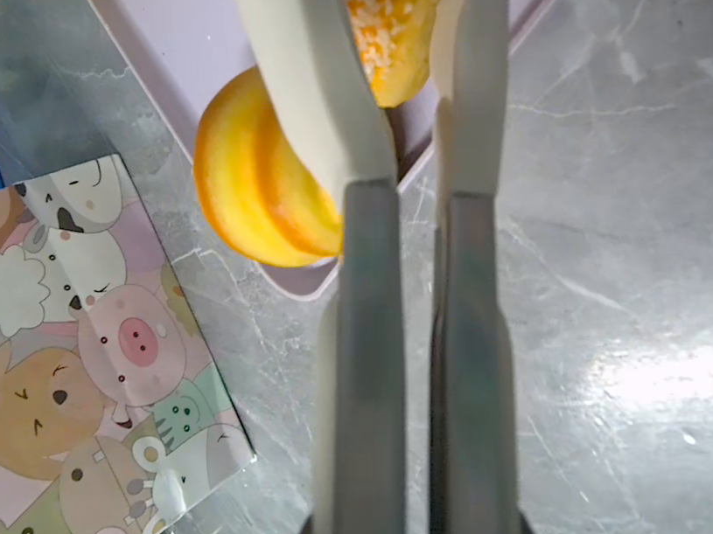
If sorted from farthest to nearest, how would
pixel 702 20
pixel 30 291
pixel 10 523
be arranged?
pixel 30 291
pixel 10 523
pixel 702 20

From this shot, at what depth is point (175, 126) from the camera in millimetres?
304

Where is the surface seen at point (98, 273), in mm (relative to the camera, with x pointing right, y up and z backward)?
(-151, -1, -371)

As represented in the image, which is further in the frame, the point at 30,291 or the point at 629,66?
the point at 30,291

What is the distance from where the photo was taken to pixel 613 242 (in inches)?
6.45

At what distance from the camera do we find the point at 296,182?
0.18 meters

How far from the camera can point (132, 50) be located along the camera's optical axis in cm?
31.3

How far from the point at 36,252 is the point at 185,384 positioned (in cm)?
11.3

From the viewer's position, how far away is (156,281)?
390 millimetres

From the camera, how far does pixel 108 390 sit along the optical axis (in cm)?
36.0

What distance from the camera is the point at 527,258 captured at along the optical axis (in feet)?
0.62

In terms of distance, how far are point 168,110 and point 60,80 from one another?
0.17 metres

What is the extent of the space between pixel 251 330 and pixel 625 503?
0.22 metres

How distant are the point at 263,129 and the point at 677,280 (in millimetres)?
128

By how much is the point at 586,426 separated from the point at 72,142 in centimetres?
40.7

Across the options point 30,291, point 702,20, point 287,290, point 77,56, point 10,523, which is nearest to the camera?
point 702,20

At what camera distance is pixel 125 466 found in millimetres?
359

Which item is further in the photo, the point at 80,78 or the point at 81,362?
the point at 80,78

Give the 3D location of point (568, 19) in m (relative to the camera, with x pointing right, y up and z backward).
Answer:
(0.057, 0.063, -0.148)

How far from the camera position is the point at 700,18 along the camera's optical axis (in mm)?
125

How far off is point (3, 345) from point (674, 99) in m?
0.34

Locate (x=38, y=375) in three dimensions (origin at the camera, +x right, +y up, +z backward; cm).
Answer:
(-16.8, -5.2, -34.1)

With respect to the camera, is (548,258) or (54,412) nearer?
(548,258)
